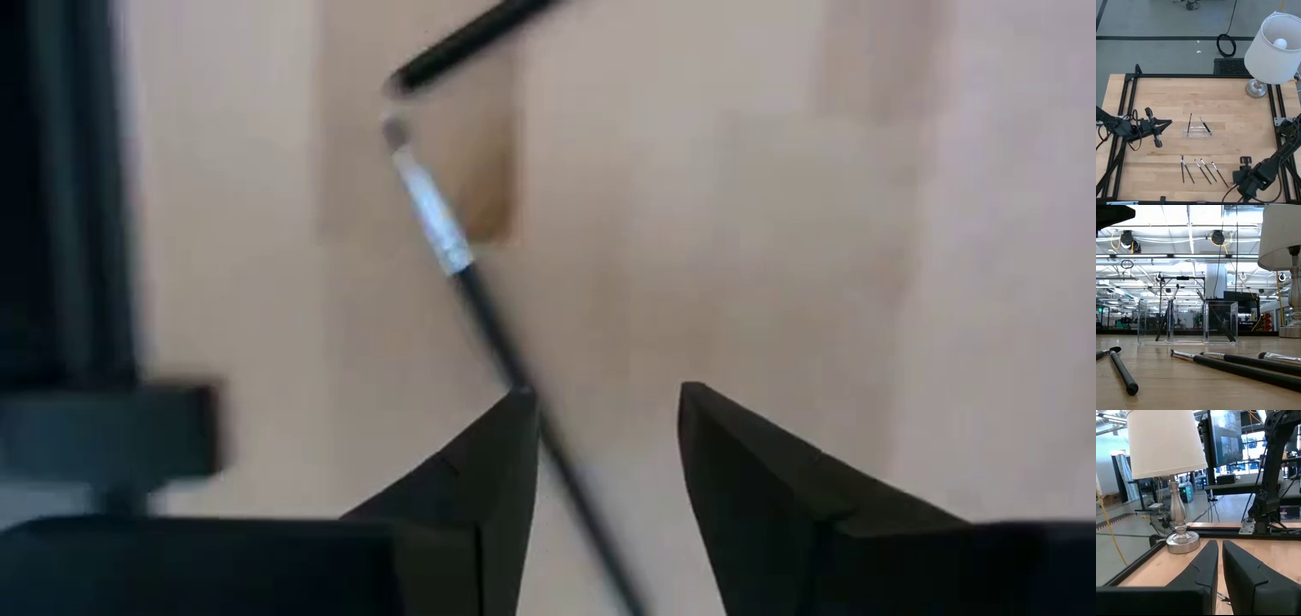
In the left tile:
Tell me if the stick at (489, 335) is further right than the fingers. nope
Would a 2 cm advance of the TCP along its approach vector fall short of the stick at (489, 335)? yep
